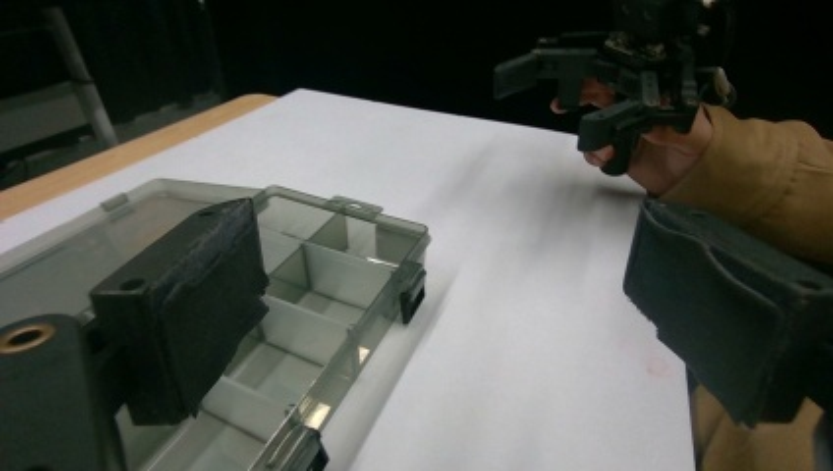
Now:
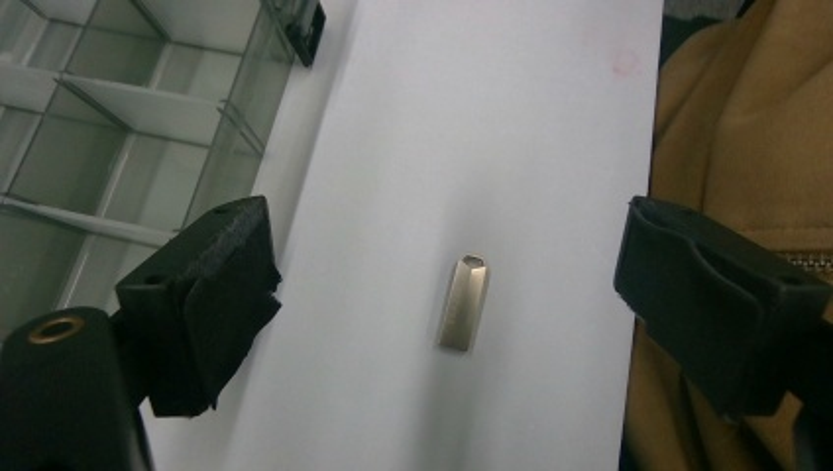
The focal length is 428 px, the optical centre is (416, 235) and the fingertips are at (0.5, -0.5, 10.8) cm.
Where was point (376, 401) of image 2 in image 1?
out of view
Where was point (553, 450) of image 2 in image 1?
out of view
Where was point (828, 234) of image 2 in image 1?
out of view
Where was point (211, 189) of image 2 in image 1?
[321, 389]
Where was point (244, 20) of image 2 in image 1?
[372, 285]
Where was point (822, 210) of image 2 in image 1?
out of view
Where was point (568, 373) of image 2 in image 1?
out of view
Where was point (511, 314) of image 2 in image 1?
out of view
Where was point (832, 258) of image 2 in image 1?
out of view
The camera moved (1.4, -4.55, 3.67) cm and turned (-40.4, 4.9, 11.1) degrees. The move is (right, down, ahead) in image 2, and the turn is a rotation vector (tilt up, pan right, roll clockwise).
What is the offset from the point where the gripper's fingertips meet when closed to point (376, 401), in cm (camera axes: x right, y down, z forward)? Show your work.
Same point in image 1: out of view, so can't triangulate
Depth by eye ≈ 16.3 cm
Right of the camera = (x - centre x) * depth / focal length = (376 - 416) * 16.3 / 428 = -1.5 cm
Down from the camera = (y - centre y) * depth / focal length = (401 - 235) * 16.3 / 428 = 6.3 cm
Offset = (right, down, depth) - fingertips = (-1.5, 6.3, 16.3) - (0.5, -0.5, 10.8) = (-2.0, 6.8, 5.5) cm
Would closing now pinch that exact spot? no
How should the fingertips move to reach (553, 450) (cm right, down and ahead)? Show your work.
Same point in image 1: out of view, so can't triangulate
Depth by eye ≈ 15.7 cm
Right of the camera = (x - centre x) * depth / focal length = (553 - 416) * 15.7 / 428 = 5.0 cm
Down from the camera = (y - centre y) * depth / focal length = (450 - 235) * 15.7 / 428 = 7.9 cm
Offset = (right, down, depth) - fingertips = (5.0, 7.9, 15.7) - (0.5, -0.5, 10.8) = (4.5, 8.4, 4.9) cm
Would closing now pinch that exact spot? no
